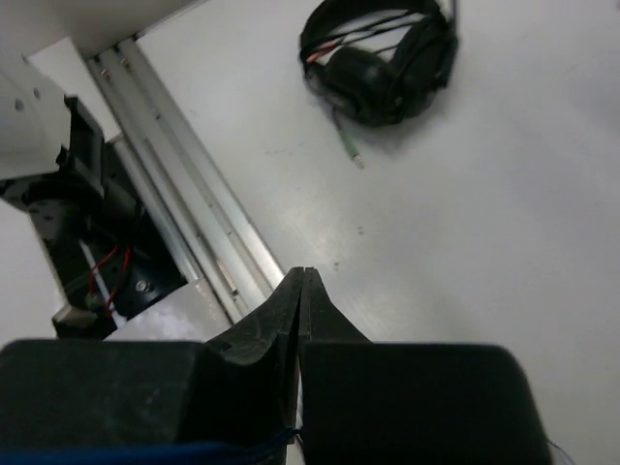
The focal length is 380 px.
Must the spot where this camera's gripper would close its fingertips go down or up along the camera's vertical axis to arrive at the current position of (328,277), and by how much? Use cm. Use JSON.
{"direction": "down", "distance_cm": 2.5}

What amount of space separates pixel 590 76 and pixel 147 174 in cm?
49.4

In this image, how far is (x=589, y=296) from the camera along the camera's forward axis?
323 mm

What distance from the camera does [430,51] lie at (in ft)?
1.167

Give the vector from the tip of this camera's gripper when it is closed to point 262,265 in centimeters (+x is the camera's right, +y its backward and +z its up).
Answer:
(-4.8, -21.7, -1.6)

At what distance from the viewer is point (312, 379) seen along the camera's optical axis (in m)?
0.032

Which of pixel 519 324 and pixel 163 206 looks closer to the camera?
pixel 519 324

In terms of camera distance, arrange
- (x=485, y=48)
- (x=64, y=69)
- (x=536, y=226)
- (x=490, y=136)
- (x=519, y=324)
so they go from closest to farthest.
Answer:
(x=519, y=324) → (x=536, y=226) → (x=490, y=136) → (x=485, y=48) → (x=64, y=69)

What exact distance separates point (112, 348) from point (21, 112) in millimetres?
256

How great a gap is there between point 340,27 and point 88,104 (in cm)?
31.7

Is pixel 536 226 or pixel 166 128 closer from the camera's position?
pixel 536 226

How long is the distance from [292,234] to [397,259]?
0.104m

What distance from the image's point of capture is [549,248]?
342mm

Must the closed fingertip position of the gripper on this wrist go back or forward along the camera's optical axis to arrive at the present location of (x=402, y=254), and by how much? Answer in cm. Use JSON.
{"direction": "forward", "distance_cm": 20.5}

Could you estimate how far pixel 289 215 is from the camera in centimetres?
38.1

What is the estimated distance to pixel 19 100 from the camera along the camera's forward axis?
22.0 centimetres

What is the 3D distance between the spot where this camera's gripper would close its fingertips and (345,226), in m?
0.225

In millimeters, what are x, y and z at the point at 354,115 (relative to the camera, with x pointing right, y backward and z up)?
(35, -378, 113)

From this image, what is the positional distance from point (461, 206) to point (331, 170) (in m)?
0.133

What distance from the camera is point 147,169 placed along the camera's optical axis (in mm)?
427

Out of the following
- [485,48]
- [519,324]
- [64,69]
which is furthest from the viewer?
[64,69]

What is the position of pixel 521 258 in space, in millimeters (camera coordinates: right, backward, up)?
(184, -341, -26)

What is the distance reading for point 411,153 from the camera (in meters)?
0.391

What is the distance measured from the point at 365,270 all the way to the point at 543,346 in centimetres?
16.1

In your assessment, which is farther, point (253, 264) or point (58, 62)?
point (58, 62)

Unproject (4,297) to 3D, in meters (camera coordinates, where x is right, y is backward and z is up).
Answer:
(-0.317, -0.380, -0.069)

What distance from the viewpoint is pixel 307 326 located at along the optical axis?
88mm
